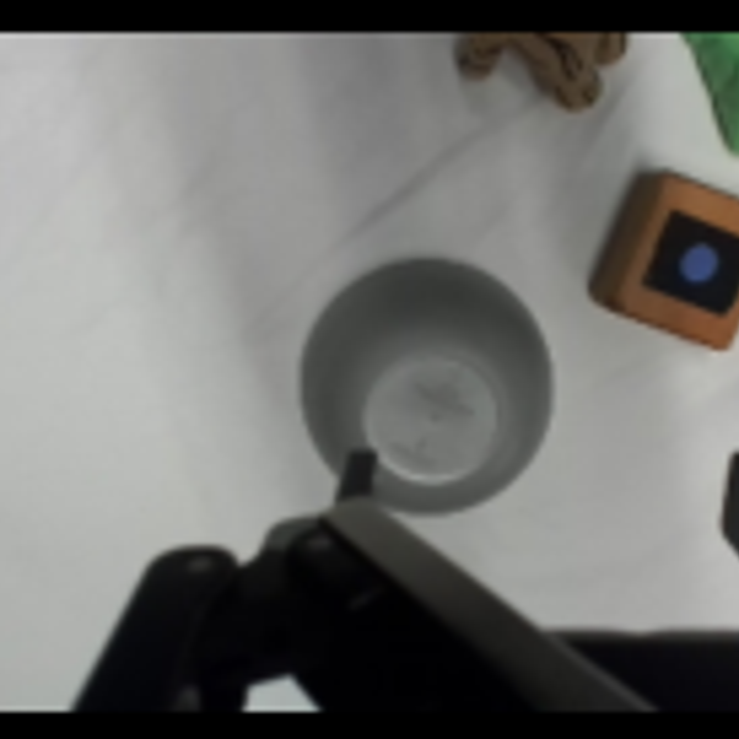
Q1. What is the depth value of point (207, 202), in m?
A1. 0.429 m.

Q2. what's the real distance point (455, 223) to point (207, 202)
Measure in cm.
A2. 16.0 cm.

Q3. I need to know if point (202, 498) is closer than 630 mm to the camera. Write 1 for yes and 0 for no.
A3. 1

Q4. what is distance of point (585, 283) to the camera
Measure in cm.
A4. 43.6 cm.

